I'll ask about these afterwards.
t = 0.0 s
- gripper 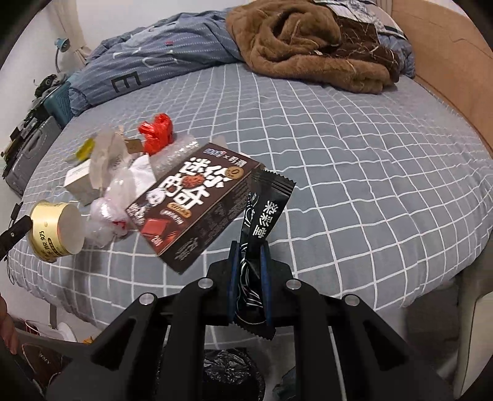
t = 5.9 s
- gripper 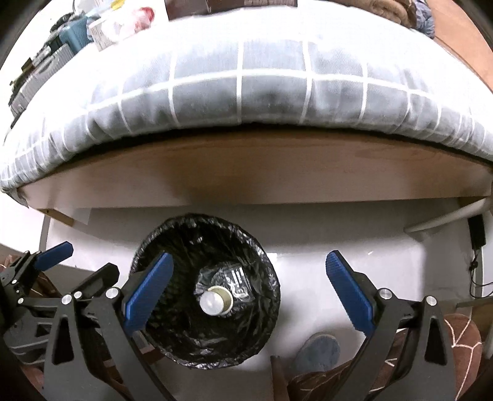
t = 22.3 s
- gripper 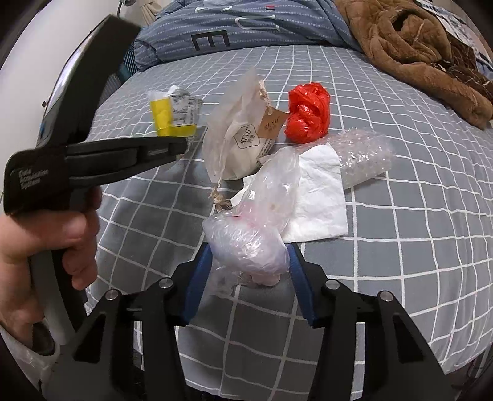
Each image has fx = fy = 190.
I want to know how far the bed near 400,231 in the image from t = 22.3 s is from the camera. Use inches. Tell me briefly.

I'd say 5.7 inches.

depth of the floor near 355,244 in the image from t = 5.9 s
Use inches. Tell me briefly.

The camera is 20.7 inches from the floor near 355,244 in the image from t = 5.9 s.

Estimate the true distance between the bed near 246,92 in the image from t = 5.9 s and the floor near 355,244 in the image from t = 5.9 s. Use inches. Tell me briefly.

My estimate is 22.4 inches.

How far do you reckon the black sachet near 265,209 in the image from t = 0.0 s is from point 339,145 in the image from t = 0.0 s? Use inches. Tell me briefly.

They're about 10.2 inches apart.

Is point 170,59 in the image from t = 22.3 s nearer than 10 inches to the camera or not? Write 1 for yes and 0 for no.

0

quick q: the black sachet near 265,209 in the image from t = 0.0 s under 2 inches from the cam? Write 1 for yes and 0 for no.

0

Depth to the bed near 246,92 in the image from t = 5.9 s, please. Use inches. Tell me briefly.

The camera is 4.5 inches from the bed near 246,92 in the image from t = 5.9 s.

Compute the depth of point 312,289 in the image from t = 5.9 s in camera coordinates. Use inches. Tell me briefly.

It's about 19.4 inches away.

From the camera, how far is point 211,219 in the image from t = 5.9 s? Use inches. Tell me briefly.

About 12.5 inches.

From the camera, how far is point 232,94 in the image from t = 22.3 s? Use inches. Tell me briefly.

Approximately 5.7 inches.

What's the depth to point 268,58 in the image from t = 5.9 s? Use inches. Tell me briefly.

About 4.1 inches from the camera.

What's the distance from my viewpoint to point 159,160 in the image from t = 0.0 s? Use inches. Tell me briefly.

10.1 inches or so.

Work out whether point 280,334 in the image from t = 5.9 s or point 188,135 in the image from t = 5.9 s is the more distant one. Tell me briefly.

I think point 280,334 in the image from t = 5.9 s.

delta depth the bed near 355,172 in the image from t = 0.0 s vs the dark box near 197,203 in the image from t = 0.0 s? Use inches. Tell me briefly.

Something like 3.0 inches.

